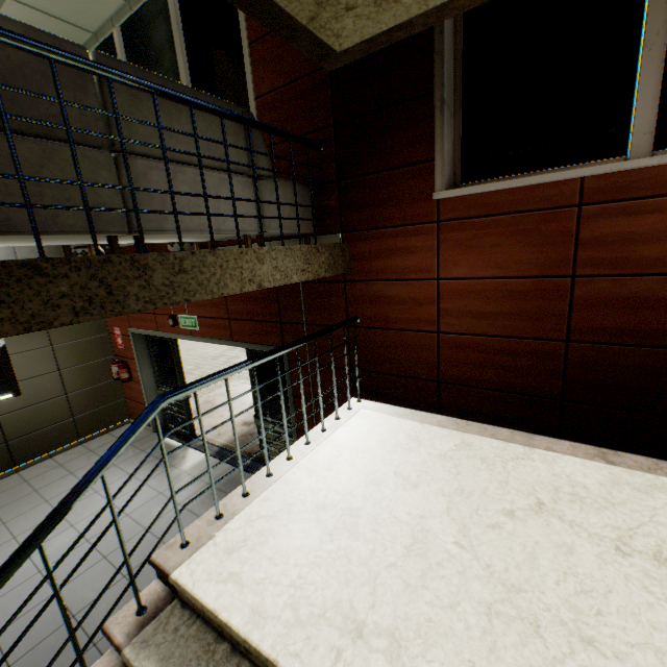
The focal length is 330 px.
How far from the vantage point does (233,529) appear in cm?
214

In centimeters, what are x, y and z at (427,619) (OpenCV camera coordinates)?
(44, 132, 154)

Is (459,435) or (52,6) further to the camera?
(52,6)

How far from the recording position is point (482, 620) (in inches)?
59.8

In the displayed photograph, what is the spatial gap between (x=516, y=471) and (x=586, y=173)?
6.98 feet

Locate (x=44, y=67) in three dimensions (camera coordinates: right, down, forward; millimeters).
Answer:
(-1434, -1320, 1653)

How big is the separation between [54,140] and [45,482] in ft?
20.8

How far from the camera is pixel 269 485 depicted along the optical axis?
2533mm

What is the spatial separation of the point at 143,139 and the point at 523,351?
316cm

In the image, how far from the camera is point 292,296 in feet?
13.3

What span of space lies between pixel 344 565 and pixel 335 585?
0.40 feet

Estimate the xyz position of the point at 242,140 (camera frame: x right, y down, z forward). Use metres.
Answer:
(-0.73, -1.55, 2.68)

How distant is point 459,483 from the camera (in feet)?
7.85

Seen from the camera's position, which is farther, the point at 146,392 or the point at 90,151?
the point at 146,392

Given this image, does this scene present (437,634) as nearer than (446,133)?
Yes

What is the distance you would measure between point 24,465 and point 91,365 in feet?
6.67

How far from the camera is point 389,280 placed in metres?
3.30

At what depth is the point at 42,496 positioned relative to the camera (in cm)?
533

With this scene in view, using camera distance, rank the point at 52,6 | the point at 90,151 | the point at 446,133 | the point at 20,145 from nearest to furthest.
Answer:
1. the point at 20,145
2. the point at 90,151
3. the point at 446,133
4. the point at 52,6

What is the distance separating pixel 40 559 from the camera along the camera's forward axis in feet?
13.7

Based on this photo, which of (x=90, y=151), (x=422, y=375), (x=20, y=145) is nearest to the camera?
(x=20, y=145)

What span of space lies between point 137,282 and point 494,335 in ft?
8.83

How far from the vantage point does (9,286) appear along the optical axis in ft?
4.38
